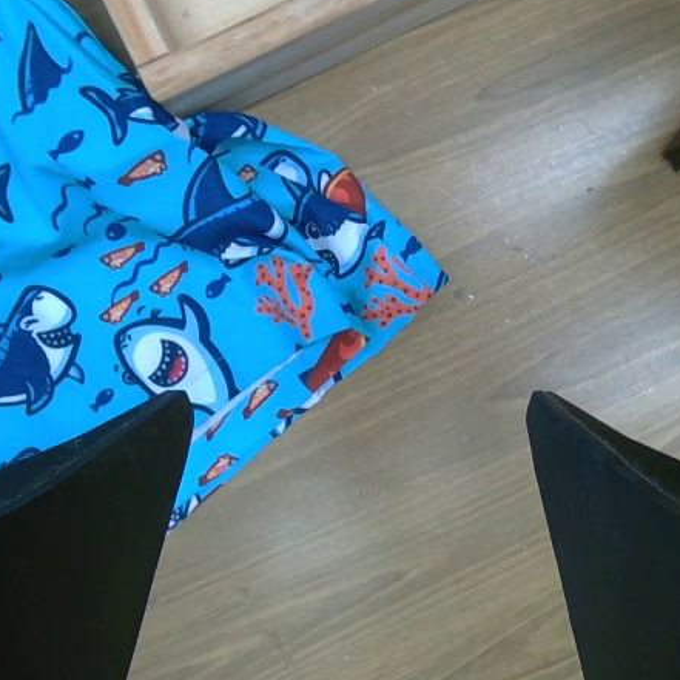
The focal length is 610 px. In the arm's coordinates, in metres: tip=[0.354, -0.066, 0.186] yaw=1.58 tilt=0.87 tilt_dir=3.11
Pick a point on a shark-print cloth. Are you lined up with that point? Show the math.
Shark-print cloth: at (96, 253)
Going straight down, the gripper lands at: (357, 365)
Offset right in the image ~ -0.131 m
Offset up in the image ~ 0.057 m
Image right, in the arm's axes = (cos(yaw), sin(yaw)) = (cos(1.58), sin(1.58)) = (-0.009, 1.000)
Image up, in the arm's axes = (-sin(yaw), cos(yaw)) = (-1.000, -0.009)
Move = offset right * image right + offset up * image up = -0.131 * (-0.009, 1.000) + 0.057 * (-1.000, -0.009) = (-0.056, -0.132) m
New position = tip + move = (0.354, -0.066) + (-0.056, -0.132) = (0.298, -0.198) m
Length of the move = sqrt((-0.056)**2 + (-0.132)**2) = 0.143 m
Lined up (within 0.02 m)? 0.143 >= 0.02, so no
